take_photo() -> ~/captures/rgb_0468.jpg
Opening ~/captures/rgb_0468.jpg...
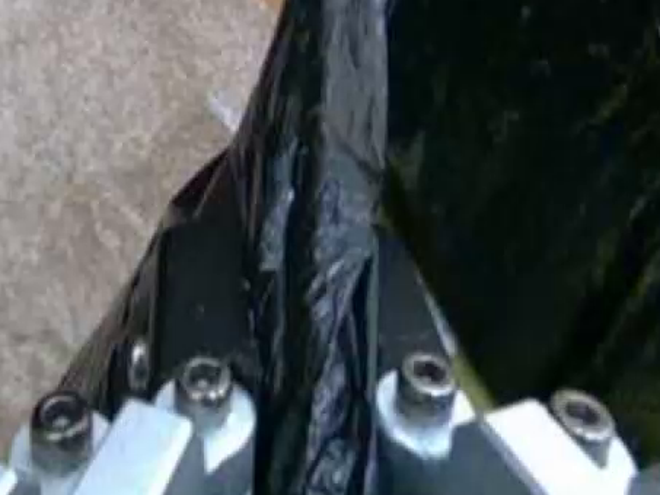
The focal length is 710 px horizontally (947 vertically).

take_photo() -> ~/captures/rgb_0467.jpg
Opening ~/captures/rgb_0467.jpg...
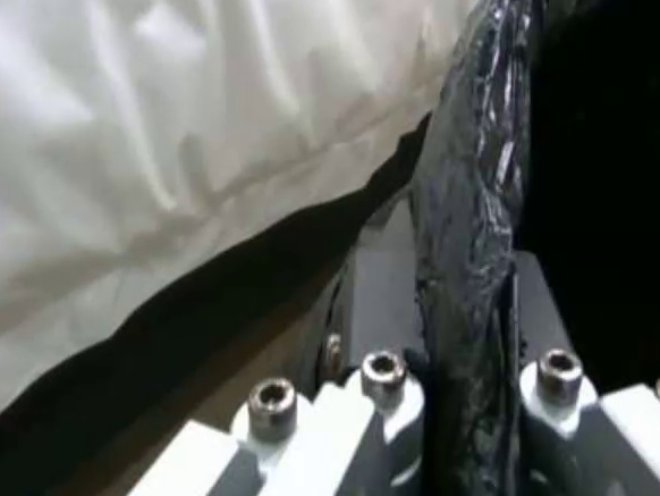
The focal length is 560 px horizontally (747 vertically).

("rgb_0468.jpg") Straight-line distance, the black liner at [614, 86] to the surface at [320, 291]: 15 cm.
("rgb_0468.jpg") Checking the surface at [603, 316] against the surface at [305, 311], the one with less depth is the surface at [305, 311].
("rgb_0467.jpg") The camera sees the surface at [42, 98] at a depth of 27 cm.
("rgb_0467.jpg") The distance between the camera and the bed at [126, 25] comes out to 29 cm.
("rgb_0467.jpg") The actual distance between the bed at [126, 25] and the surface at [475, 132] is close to 24 cm.
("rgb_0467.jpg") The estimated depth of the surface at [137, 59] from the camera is 30 cm.
